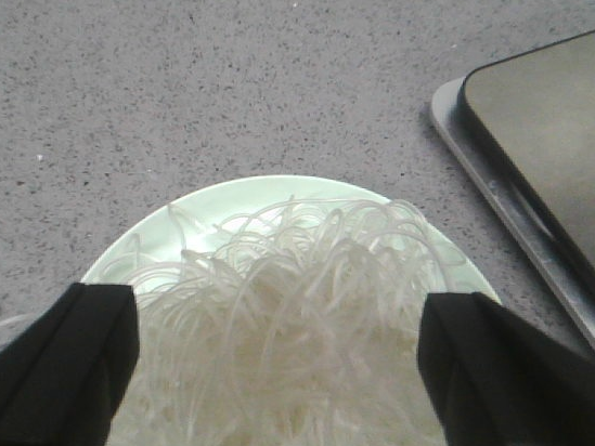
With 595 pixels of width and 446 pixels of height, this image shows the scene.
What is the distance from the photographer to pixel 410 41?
0.315 meters

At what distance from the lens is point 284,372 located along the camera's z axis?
0.156 meters

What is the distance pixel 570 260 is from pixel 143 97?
0.221 meters

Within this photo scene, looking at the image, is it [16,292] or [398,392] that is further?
[16,292]

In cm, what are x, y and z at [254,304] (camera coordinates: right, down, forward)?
(-1.4, 2.6, 17.1)

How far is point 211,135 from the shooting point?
27.6 centimetres

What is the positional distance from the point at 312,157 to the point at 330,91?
1.84 inches

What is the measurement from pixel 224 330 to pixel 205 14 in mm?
226

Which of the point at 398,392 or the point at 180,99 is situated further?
the point at 180,99

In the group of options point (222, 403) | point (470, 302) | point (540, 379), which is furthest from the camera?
point (222, 403)

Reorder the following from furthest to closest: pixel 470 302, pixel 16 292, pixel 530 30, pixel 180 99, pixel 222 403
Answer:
pixel 530 30 → pixel 180 99 → pixel 16 292 → pixel 222 403 → pixel 470 302

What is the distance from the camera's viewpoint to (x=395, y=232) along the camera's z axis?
21.5cm

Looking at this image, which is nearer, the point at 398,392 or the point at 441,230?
the point at 398,392

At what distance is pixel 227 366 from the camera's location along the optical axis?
15.8cm

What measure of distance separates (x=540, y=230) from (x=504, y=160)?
1.29 inches

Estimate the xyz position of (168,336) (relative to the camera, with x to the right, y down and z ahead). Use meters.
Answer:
(-0.041, 0.035, 0.168)

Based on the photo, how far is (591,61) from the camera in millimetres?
262

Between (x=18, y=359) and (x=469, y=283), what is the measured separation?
177 millimetres

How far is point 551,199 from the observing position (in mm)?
222

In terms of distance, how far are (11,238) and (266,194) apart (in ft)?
0.388

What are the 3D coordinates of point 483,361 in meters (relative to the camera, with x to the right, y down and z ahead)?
(0.030, 0.022, 0.088)

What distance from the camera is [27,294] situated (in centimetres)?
23.0

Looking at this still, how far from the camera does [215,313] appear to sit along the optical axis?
17.1 cm
